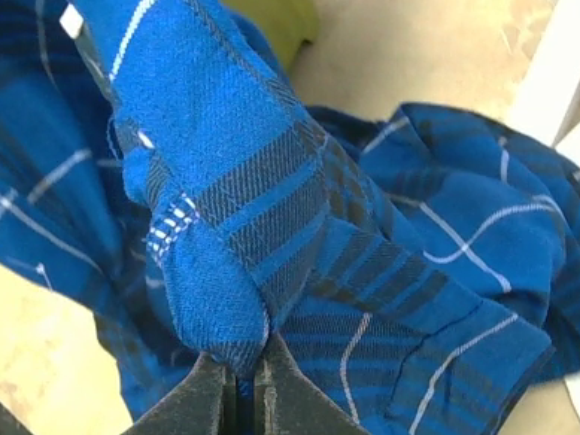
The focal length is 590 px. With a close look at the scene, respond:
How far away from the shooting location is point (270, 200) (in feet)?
0.400

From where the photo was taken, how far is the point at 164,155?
12.3 cm

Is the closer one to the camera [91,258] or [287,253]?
[287,253]

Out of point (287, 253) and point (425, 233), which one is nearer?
point (287, 253)

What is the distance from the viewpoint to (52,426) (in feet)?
1.633

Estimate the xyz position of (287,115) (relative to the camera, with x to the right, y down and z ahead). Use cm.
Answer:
(-0.1, -2.1, 12.6)

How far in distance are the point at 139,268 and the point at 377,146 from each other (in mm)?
156

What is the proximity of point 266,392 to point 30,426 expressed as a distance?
509 millimetres

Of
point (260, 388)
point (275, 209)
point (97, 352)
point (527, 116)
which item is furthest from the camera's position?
point (97, 352)

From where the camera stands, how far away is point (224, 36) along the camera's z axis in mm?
127

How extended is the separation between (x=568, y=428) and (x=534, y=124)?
169 millimetres

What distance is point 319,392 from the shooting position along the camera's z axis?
0.096 m

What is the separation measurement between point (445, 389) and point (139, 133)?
0.165m

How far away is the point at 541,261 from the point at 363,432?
0.679ft

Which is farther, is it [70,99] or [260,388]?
[70,99]

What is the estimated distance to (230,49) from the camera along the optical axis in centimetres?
12.6

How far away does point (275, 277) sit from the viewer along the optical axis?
12.1 centimetres

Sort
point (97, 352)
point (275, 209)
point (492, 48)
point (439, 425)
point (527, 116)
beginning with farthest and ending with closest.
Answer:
point (97, 352) > point (492, 48) > point (527, 116) > point (439, 425) > point (275, 209)

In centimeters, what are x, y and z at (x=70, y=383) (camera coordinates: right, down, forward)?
(-19.7, 14.9, 50.3)

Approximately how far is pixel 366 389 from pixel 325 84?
300mm

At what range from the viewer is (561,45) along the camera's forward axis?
357 millimetres

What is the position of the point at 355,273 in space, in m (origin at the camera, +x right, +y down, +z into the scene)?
(0.021, 0.018, 0.191)

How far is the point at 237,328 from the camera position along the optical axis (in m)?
0.115
